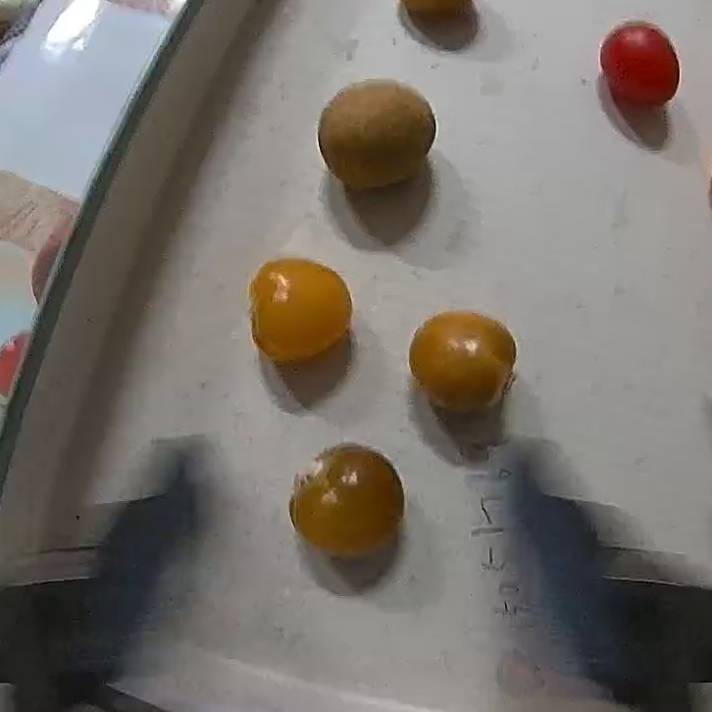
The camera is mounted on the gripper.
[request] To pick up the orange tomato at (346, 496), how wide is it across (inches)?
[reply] It measures about 0.9 inches.
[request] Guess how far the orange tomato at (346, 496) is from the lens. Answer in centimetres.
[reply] Looks like 11.0 centimetres.
